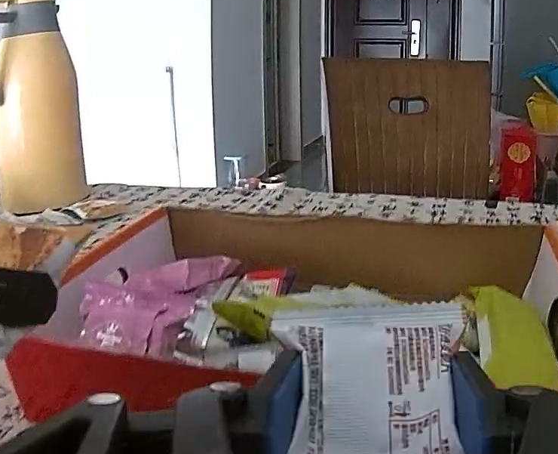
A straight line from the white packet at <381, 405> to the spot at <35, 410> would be 9.9 inches long.
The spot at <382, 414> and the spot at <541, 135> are 91.1 inches apart.
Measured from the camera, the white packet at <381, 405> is 5.2 inches away.
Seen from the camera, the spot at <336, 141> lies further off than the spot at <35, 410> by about 36.7 inches.
